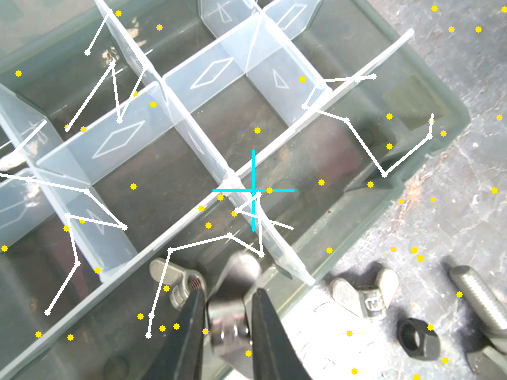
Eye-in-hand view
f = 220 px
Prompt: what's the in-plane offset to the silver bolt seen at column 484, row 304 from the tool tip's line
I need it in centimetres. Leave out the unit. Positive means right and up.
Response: (18.3, -5.6)

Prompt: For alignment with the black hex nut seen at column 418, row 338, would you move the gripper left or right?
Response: right

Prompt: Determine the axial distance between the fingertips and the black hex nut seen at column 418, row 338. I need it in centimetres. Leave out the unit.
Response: 2.1

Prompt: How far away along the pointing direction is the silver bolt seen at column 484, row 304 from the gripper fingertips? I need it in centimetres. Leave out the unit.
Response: 3.6

